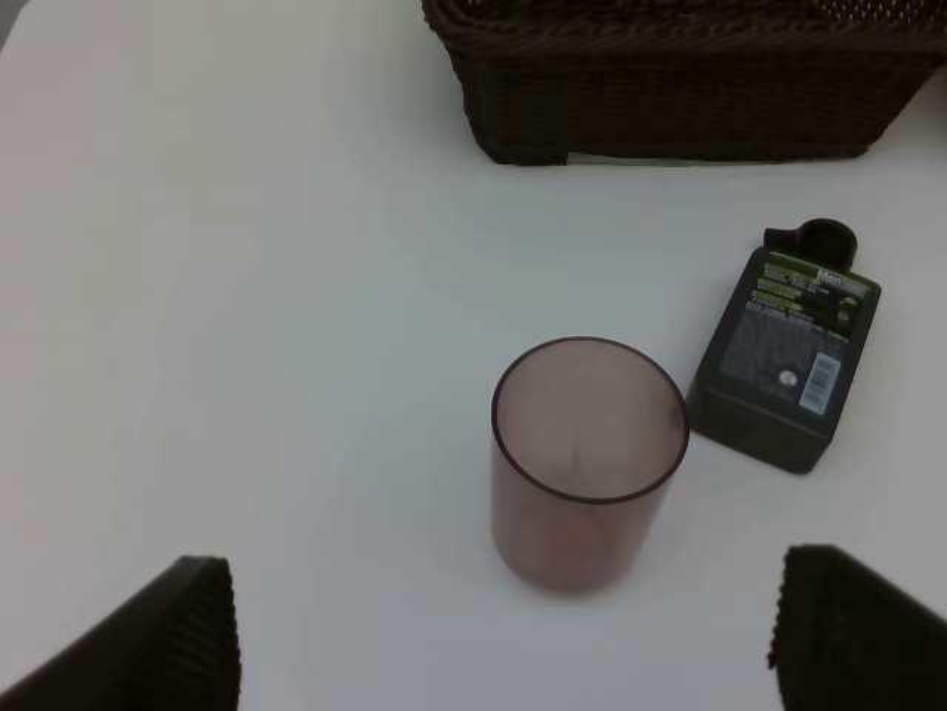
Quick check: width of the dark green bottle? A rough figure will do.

Approximately 6 cm.

